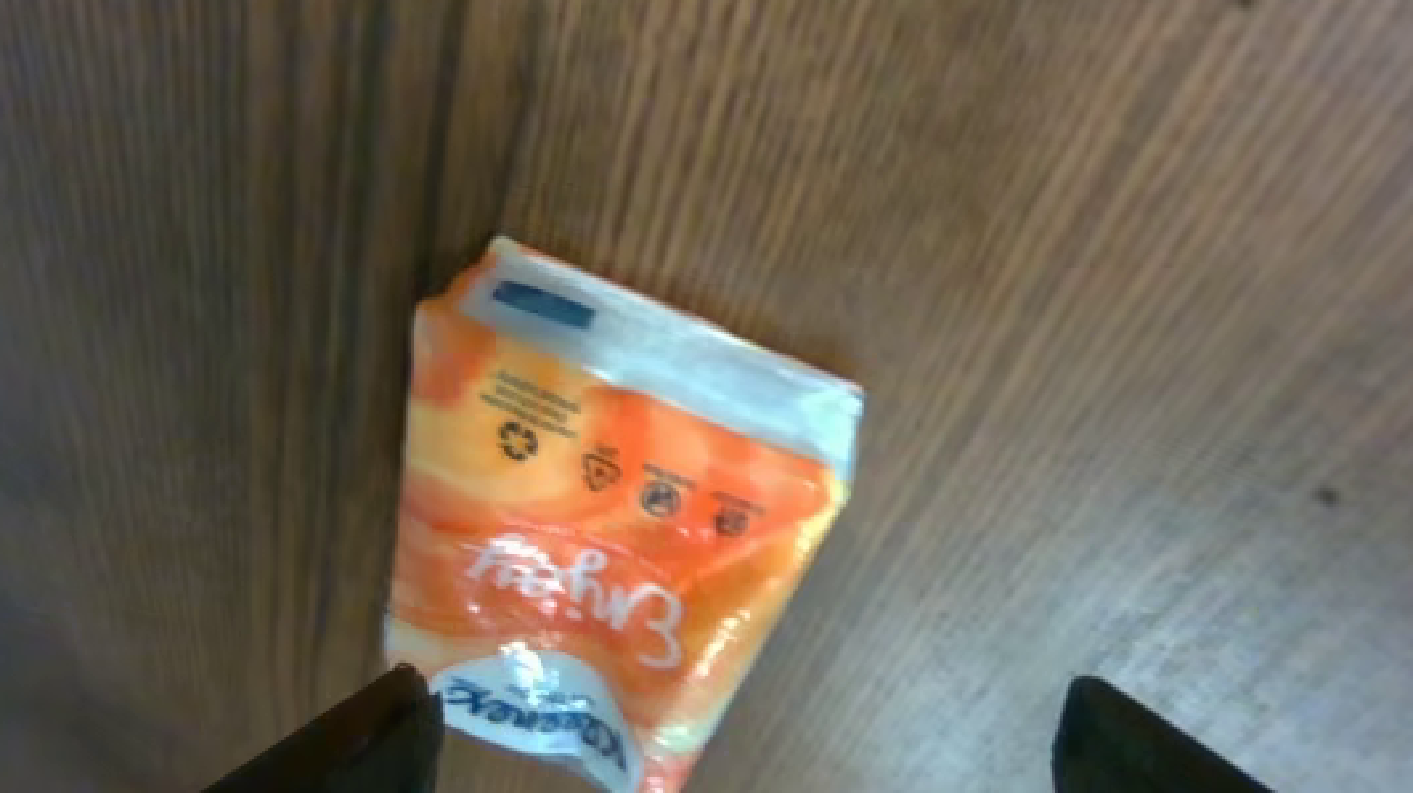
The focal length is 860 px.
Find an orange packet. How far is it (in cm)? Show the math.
Position in the image: (629, 449)
Endpoints: (406, 454), (780, 611)
Size in the image = √((780 - 406)² + (611 - 454)²) = 406 px
True size ≈ 5.3 cm
Depth = focal length × true size / size in the image = 860 × 5.3 / 406 = 11.2 cm
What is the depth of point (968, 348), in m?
0.112
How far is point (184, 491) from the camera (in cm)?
15.9
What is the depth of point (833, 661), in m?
0.149
